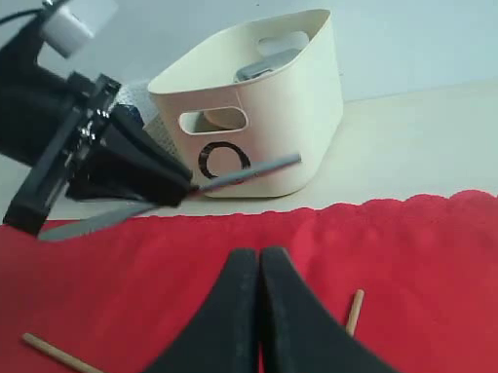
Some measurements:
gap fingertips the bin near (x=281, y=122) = 0.38 m
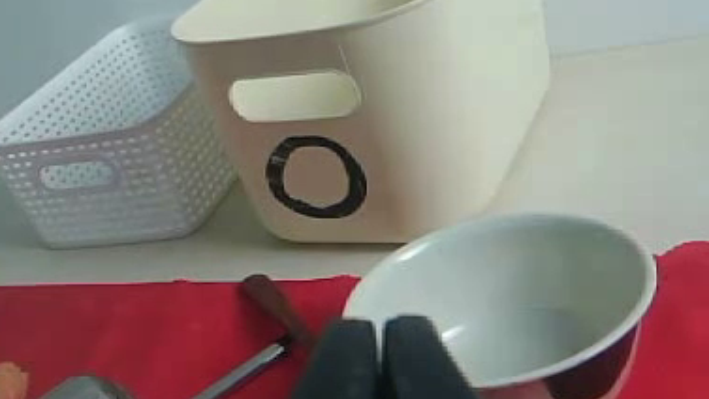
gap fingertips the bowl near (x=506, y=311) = 0.31 m
